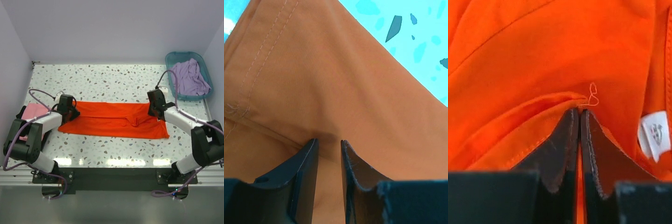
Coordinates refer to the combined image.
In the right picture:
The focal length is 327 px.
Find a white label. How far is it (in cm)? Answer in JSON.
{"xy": [655, 131], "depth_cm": 19.1}
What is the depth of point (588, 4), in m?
0.170
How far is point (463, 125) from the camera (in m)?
0.186
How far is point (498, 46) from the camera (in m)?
0.172
